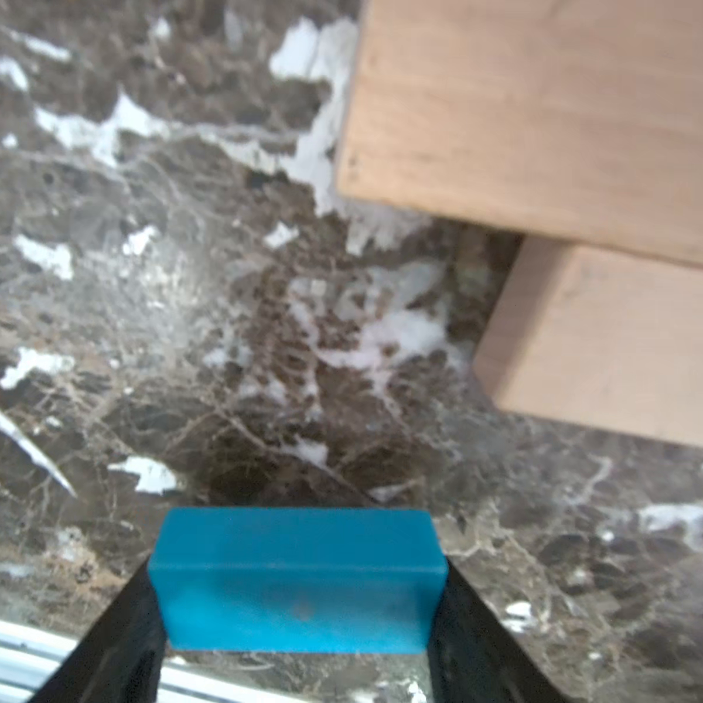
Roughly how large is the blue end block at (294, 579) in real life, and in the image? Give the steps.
Physical size ≈ 6.0 cm
Edge pixels: (150, 579), (445, 581)
Size in pixels = √((445 - 150)² + (581 - 579)²) = 295 px
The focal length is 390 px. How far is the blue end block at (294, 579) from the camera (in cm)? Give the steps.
Distance from the camera = focal length × physical size / size in pixels = 390 × 6.0 / 295 = 7.9 cm
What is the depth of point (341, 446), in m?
0.098
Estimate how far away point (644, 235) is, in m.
0.058
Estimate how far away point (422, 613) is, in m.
0.082
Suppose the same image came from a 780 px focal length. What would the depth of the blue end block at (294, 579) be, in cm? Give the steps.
Distance from the camera = focal length × physical size / size in pixels = 780 × 6.0 / 295 = 15.9 cm
